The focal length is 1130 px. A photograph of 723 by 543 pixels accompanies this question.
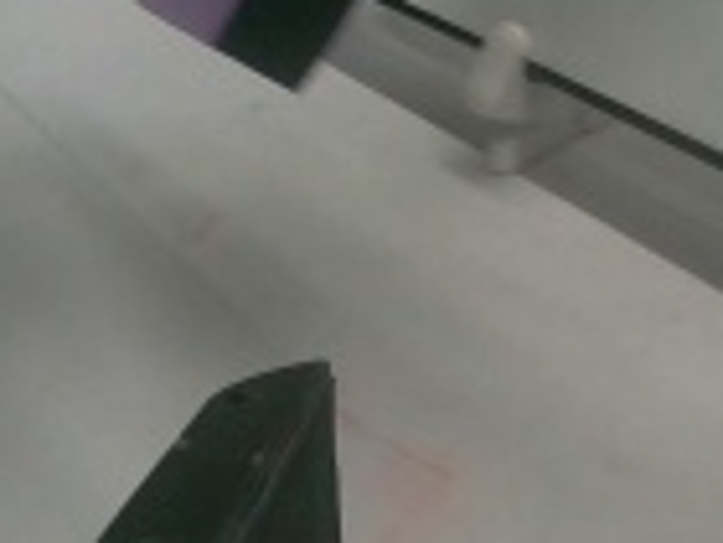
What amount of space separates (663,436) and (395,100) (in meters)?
0.15

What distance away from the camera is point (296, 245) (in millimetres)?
281

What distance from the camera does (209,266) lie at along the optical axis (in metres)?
0.28

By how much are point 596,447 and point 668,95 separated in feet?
0.26

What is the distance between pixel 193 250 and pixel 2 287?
0.159 feet

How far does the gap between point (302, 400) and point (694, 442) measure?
13.1 cm

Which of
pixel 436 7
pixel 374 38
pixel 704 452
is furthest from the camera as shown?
pixel 374 38

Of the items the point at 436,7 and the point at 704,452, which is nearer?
the point at 704,452

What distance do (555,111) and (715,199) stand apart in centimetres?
4.6

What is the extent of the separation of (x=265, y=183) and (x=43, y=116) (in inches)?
3.56

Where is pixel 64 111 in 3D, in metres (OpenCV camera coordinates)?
(-0.086, -0.047, 0.359)

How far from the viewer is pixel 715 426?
206mm

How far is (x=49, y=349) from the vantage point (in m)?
0.27

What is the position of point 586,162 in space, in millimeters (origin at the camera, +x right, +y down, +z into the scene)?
(57, -27, 280)

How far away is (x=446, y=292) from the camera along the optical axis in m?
0.25

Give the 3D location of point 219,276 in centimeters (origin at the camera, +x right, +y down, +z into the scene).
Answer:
(-3.3, 0.2, 27.8)

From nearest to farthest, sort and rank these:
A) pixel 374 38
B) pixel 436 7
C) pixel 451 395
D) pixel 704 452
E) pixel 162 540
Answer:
pixel 162 540 < pixel 704 452 < pixel 451 395 < pixel 436 7 < pixel 374 38

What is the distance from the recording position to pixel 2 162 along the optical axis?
0.34 meters

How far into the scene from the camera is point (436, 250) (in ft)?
0.88

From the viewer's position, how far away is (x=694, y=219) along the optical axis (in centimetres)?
25.3

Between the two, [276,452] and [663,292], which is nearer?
[276,452]

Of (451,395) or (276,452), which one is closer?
(276,452)

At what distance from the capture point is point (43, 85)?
375 mm
